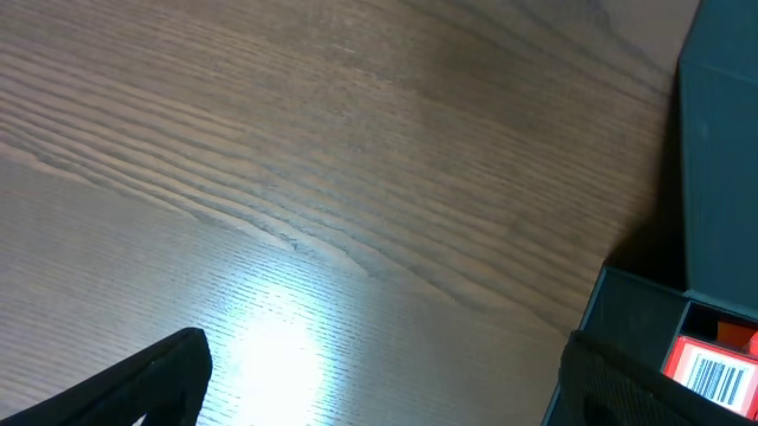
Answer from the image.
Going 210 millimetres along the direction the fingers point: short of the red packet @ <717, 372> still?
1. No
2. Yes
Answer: 1
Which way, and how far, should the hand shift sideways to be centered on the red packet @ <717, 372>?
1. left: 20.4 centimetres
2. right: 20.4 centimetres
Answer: 2
